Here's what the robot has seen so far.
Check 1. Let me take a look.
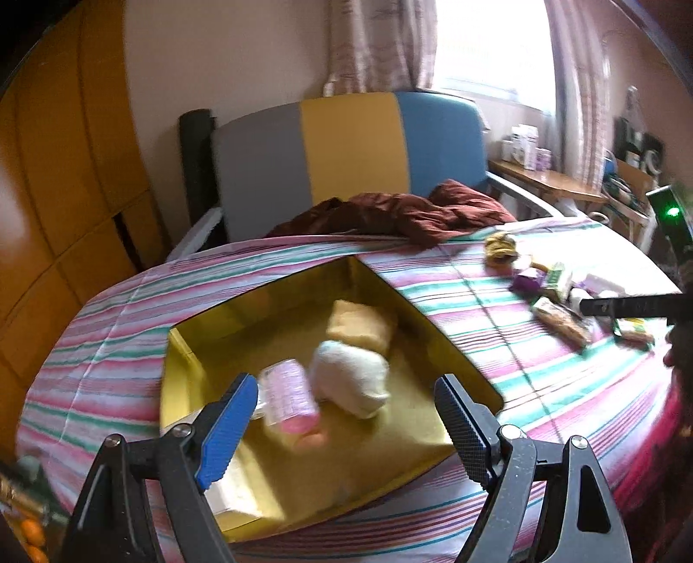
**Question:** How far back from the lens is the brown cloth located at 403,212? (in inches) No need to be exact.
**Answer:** About 18 in.

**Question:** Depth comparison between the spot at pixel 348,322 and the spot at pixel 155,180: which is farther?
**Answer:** The spot at pixel 155,180.

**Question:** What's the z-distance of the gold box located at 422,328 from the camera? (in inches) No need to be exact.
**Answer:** About 10 in.

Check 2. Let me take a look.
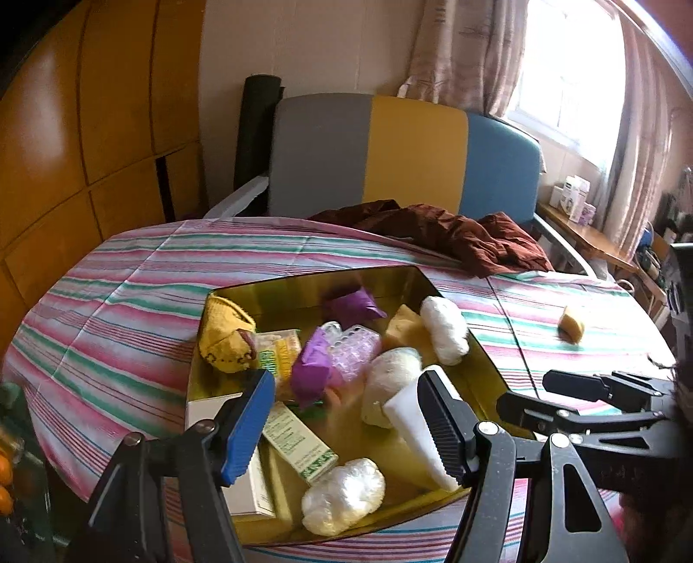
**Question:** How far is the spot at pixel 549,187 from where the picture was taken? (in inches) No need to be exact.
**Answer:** About 42 in.

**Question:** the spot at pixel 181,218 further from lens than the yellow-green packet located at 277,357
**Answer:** Yes.

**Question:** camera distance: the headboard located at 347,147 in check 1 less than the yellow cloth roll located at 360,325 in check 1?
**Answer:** No.

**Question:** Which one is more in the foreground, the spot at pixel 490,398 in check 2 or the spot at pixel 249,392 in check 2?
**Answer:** The spot at pixel 249,392 in check 2.

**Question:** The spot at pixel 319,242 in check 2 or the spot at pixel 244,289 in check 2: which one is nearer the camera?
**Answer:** The spot at pixel 244,289 in check 2.

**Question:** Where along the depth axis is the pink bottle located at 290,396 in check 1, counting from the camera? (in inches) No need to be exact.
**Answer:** About 9 in.

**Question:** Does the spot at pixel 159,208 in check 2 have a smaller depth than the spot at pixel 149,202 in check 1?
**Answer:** Yes.

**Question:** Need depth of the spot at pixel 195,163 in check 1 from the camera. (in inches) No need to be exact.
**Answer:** About 35 in.

